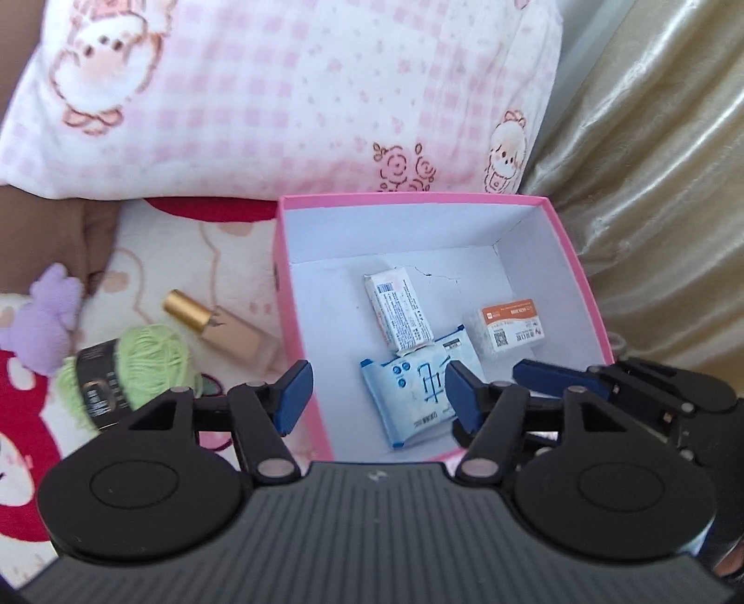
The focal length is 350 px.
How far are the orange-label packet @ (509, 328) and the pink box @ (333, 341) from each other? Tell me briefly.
About 183 millimeters apart.
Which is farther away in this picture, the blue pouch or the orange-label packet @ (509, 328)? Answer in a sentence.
It's the orange-label packet.
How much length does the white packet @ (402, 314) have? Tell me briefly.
Approximately 81 millimeters.
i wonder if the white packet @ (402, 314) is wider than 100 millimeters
nope
